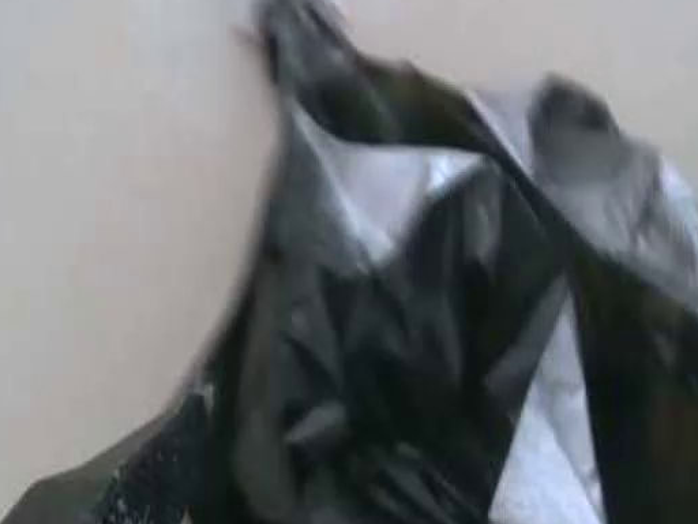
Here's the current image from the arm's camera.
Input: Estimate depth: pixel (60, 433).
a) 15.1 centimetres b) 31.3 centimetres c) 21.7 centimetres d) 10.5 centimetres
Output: b)
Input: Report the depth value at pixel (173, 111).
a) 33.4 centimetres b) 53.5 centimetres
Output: a)
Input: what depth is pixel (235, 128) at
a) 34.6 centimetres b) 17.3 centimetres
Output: a)
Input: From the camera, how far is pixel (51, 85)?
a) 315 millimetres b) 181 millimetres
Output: a)
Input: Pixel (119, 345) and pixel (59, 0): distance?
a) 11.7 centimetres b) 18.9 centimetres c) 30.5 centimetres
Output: a)
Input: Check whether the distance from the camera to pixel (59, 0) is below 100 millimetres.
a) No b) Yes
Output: a)
